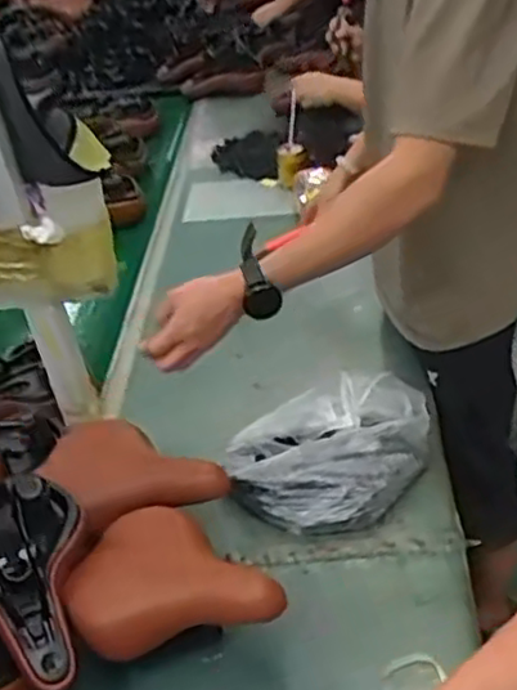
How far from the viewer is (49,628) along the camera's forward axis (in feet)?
2.736

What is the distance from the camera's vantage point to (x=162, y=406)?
126.1 centimetres

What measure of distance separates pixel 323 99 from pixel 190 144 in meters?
0.374

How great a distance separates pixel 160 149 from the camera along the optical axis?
7.536 feet

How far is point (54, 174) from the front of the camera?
3.302 feet

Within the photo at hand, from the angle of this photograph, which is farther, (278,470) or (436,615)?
(278,470)

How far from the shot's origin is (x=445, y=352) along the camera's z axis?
1.204m

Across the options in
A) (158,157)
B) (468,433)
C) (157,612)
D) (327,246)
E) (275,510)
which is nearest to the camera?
(157,612)

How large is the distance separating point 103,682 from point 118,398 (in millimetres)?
488

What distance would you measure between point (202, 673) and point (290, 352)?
2.152 ft

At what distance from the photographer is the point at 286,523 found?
1.017 metres

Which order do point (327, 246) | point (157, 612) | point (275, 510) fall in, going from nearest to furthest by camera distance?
point (157, 612)
point (327, 246)
point (275, 510)

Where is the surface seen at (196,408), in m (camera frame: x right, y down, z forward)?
(-0.098, 0.104, 1.286)

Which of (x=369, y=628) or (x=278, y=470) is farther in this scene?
(x=278, y=470)

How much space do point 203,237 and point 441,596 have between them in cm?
110.5

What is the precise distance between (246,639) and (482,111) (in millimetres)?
659

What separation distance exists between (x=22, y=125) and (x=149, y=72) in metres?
1.827

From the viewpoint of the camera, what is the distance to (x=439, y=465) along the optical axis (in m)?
1.056

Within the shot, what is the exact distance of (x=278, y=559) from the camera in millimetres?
983

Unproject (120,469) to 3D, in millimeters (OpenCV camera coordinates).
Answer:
(-172, 158, 1012)

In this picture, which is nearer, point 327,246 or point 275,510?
point 327,246

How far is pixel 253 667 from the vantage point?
858mm

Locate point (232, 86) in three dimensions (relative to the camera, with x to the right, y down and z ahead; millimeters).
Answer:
(-70, -756, 2526)
